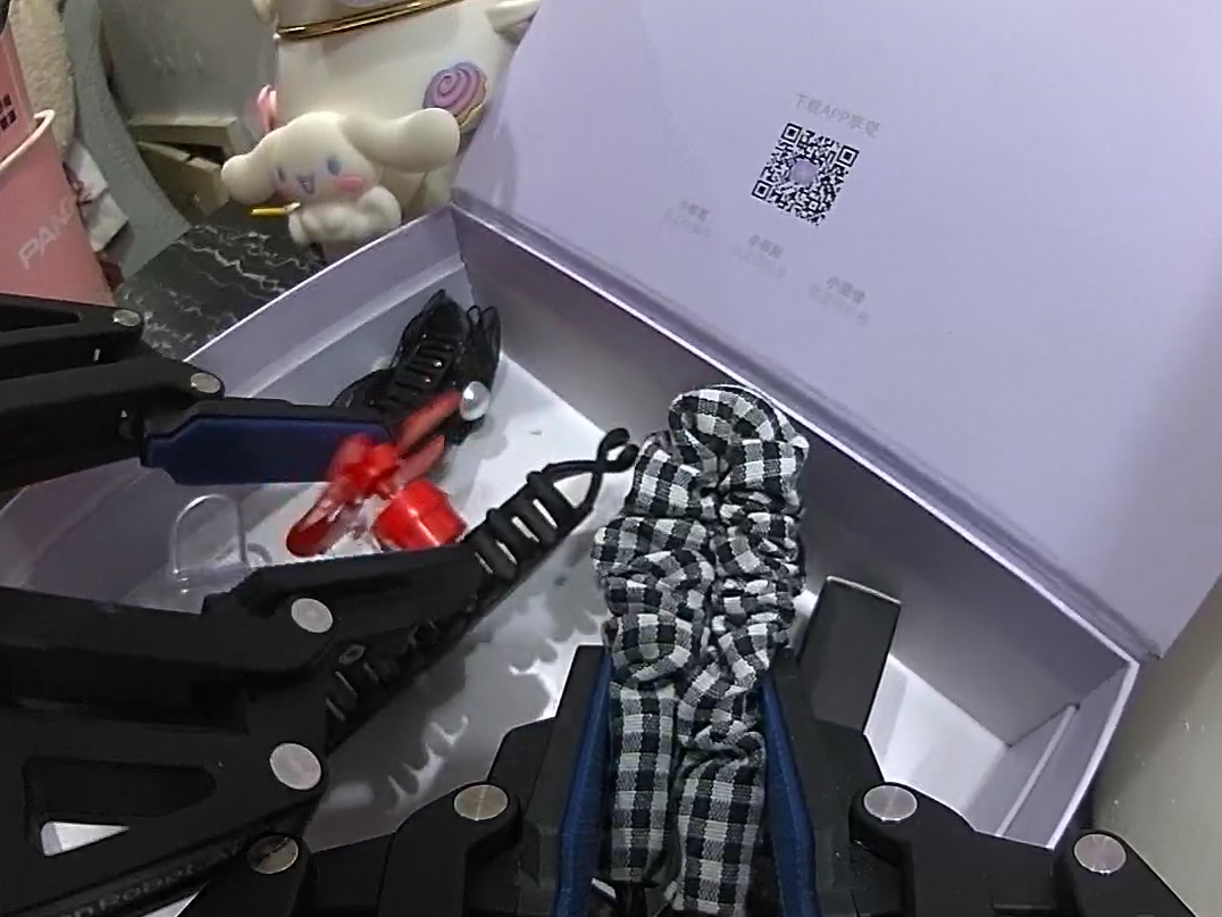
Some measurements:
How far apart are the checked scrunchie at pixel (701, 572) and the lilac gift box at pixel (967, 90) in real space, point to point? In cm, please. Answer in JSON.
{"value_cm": 10.7}
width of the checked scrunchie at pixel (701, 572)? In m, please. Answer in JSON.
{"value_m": 0.028}
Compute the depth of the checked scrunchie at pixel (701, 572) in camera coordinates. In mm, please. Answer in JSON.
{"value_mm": 117}
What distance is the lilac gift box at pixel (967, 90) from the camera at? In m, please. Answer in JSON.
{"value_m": 0.115}
